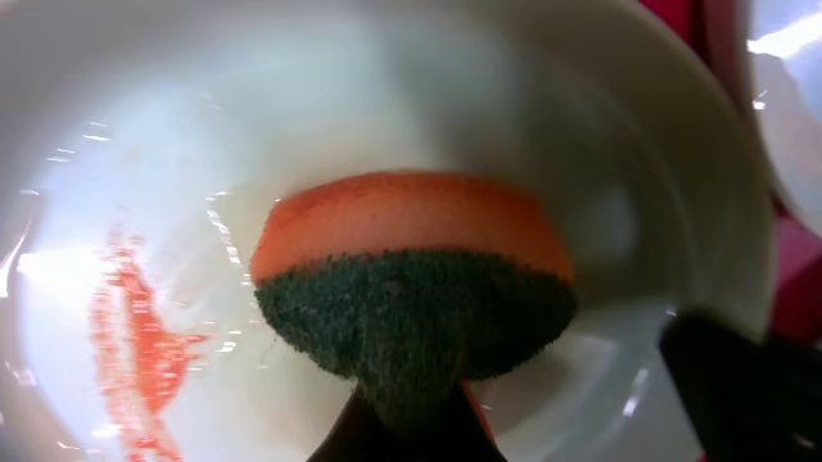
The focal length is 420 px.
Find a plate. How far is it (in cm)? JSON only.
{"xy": [193, 107], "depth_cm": 8.1}
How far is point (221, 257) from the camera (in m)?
0.095
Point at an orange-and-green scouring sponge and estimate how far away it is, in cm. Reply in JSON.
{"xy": [412, 270], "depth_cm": 7.1}
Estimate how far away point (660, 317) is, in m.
0.110
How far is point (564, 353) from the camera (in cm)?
11.5
